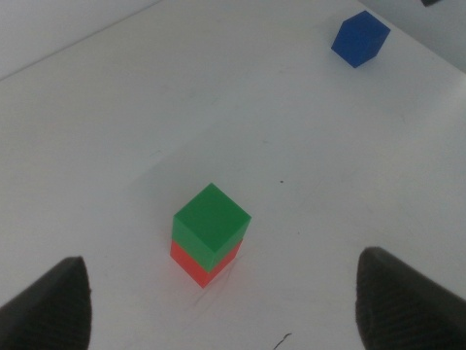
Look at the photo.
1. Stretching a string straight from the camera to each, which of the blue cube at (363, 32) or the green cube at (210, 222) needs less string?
The green cube.
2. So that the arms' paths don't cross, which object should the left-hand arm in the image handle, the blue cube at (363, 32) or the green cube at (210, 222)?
The green cube.
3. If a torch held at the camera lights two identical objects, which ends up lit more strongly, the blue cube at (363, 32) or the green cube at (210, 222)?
The green cube.
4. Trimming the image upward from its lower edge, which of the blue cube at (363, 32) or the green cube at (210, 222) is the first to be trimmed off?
The green cube.
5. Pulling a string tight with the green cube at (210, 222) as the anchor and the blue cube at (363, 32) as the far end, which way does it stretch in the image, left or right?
Right.
